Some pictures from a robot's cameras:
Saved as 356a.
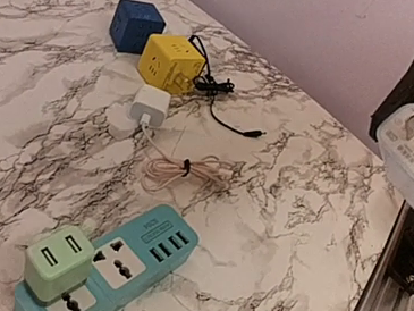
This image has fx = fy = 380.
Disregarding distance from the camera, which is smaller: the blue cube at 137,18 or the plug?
plug
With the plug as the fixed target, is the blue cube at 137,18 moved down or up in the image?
down
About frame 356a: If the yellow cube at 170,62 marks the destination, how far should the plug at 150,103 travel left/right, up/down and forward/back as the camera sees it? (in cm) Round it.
2 to the right, 6 up, 3 forward
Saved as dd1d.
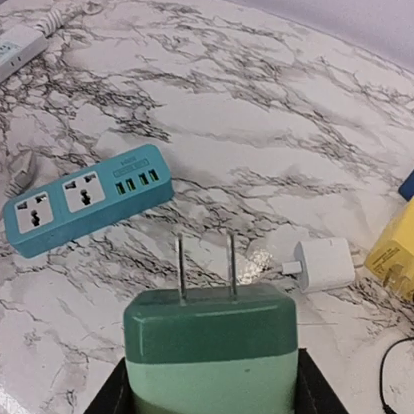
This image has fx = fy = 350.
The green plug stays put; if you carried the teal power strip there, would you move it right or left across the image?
right
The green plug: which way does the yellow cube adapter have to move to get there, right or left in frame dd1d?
left
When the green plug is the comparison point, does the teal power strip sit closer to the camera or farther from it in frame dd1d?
farther
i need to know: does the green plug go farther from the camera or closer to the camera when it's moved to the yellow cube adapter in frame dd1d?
farther
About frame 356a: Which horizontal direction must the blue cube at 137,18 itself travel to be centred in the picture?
right
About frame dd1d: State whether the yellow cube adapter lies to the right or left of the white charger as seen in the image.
right
